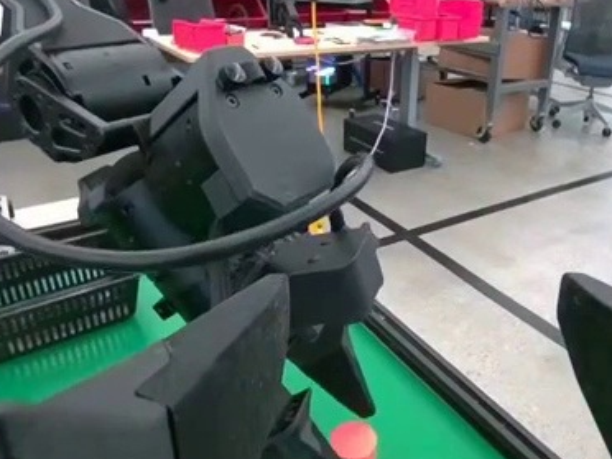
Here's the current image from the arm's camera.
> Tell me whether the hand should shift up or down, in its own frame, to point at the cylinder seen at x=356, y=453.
Down
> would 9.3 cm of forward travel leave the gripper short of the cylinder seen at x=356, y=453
Yes
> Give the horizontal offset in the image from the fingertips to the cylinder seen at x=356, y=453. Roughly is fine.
Left: 2 cm
